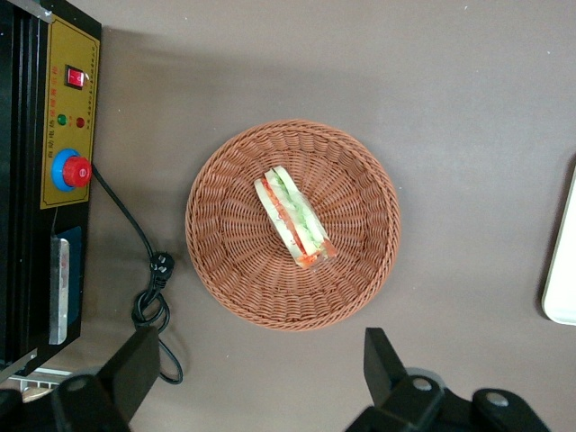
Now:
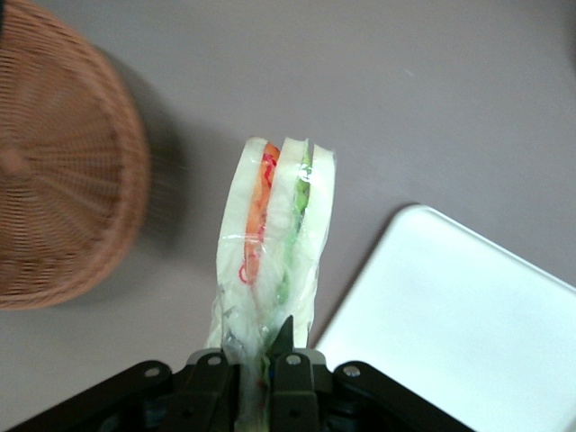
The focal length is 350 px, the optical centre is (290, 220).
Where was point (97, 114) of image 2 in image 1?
[335, 172]
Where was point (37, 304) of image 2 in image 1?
[344, 314]
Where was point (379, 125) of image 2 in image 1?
[536, 98]
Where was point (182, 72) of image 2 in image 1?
[378, 121]
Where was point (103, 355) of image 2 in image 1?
hidden
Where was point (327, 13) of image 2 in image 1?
[468, 37]
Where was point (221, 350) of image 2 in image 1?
on the gripper
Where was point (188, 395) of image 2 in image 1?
on the gripper
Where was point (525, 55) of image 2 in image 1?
out of view
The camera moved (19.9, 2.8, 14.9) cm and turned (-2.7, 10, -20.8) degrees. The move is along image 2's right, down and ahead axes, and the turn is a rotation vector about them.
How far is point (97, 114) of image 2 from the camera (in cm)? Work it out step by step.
Match in image 1: (335, 172)
Lens distortion: small
With the camera's turn undone = (335, 172) rotated by (2.7, -10, 20.8) degrees = (292, 164)
Disparity in x = 292 - 97 = 195 px
Pixels from centre = 292 - 290 = 2 px
Depth = (focal length * move right - pixels from centre * move ahead) / disparity = (350 * 19.9 - 2 * 14.9) / 195 = (6965 - 29.8) / 195 = 6935.2 / 195 = 35.6 cm
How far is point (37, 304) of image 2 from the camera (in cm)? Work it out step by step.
Match in image 1: (344, 314)
Lens distortion: small
With the camera's turn undone = (344, 314) rotated by (2.7, -10, 20.8) degrees = (250, 298)
Disparity in x = 250 - 37 = 213 px
Pixels from centre = 250 - 290 = -40 px
Depth = (focal length * move right - pixels from centre * move ahead) / disparity = (350 * 19.9 - (-40) * 14.9) / 213 = (6965 - (-596)) / 213 = 7561 / 213 = 35.5 cm
